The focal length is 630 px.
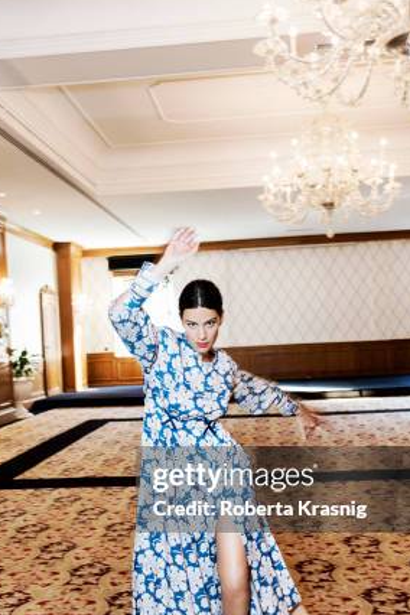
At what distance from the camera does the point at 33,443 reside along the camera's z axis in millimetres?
7621

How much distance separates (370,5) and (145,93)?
3.94 m

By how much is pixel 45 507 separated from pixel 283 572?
2985 millimetres

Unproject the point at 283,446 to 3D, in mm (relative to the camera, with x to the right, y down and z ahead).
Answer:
(828, 1468, 6556)

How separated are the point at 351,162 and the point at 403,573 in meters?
5.08

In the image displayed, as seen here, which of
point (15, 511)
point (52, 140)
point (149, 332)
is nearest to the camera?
point (149, 332)

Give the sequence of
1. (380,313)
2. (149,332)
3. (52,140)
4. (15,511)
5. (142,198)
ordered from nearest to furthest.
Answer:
1. (149,332)
2. (15,511)
3. (52,140)
4. (142,198)
5. (380,313)

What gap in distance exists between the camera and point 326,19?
3.76 meters

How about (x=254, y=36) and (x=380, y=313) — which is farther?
(x=380, y=313)

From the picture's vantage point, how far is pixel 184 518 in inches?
81.8

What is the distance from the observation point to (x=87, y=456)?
6.66m

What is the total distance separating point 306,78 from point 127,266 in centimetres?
1027

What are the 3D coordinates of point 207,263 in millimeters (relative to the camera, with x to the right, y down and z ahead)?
(47, -984, 14264)

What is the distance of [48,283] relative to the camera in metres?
13.0

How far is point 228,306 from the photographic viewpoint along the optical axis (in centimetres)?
1430

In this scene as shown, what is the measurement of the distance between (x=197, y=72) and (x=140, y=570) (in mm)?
4525

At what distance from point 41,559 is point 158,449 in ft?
6.26

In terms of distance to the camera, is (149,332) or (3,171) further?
(3,171)

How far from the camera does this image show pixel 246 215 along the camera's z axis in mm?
11352

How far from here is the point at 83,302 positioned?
13771mm

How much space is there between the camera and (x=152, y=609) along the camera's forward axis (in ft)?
6.91

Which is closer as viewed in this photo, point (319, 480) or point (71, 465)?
point (319, 480)

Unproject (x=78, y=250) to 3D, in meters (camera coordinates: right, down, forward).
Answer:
(-2.81, -1.26, 14.09)
